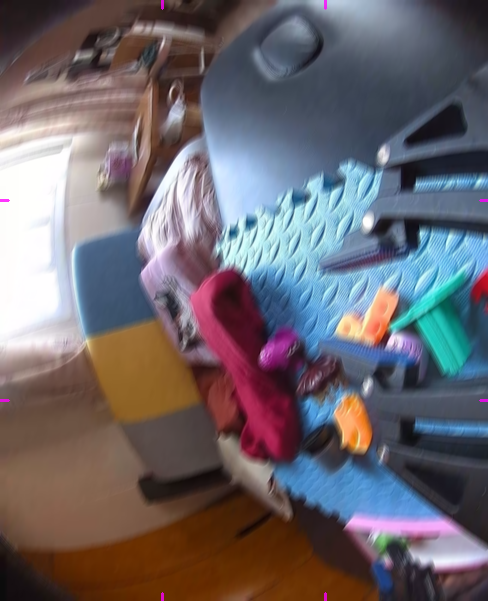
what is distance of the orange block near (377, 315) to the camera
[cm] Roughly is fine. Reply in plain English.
Looks like 17 cm.
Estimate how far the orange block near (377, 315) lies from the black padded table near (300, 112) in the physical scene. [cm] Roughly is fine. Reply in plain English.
It comes to 25 cm.
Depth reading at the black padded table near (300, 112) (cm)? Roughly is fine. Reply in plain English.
The depth is 20 cm.
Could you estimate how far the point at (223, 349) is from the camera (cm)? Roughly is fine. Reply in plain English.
Estimated at 33 cm.
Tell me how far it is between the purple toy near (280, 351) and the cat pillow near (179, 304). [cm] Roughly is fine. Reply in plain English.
Somewhere around 44 cm.
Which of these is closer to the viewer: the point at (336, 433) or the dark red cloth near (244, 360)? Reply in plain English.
It looks like the point at (336, 433) is nearer.
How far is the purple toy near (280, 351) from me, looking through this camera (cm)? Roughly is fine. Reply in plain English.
About 27 cm.
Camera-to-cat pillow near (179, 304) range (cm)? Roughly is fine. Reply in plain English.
Roughly 62 cm from the viewpoint.
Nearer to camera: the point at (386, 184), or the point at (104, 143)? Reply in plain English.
It's the point at (386, 184).
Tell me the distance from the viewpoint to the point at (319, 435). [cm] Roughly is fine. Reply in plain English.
About 24 cm.
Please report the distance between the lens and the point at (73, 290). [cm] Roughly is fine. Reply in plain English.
About 69 cm from the camera.
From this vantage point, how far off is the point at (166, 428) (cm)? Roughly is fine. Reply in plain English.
Close to 80 cm.
